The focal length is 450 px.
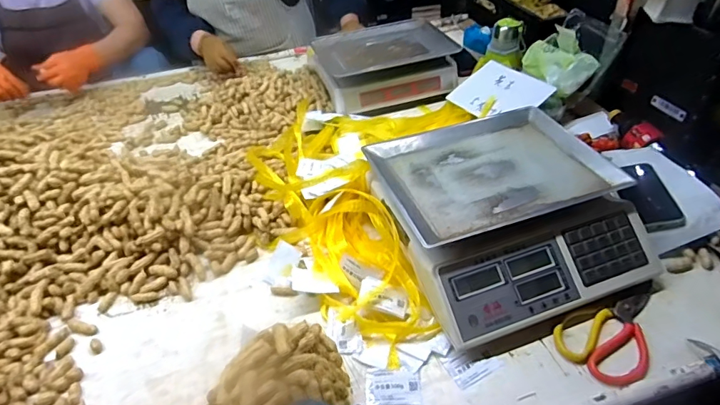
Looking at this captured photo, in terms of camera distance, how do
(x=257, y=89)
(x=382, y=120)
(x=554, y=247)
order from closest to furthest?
(x=554, y=247) → (x=382, y=120) → (x=257, y=89)

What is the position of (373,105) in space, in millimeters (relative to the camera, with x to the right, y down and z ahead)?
(32, -227, 1061)

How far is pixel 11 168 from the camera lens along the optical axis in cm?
75.6

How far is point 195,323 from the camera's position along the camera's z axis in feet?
2.213

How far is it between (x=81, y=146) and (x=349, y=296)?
759mm

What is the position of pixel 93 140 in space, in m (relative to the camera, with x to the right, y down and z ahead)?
(-0.617, -0.143, 1.045)

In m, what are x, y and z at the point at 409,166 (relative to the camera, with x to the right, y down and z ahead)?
(0.081, -0.059, 0.744)

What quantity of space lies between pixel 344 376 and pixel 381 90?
0.700 m

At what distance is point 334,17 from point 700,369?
1254 millimetres

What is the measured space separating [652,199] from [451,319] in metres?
0.406

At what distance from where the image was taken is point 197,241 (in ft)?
2.501

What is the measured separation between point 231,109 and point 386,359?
71.5cm

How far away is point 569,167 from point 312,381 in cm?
51.4

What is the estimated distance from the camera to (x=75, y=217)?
762mm

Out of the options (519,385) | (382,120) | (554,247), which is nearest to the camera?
(519,385)

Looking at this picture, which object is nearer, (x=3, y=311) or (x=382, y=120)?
(x=3, y=311)

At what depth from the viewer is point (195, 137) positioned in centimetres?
103.5

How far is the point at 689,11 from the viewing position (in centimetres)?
82.9

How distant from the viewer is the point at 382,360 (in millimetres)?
599

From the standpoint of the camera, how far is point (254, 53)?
4.303 feet

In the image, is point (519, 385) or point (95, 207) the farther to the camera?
point (95, 207)

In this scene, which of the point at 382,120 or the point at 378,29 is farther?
the point at 378,29

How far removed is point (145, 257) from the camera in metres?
0.735
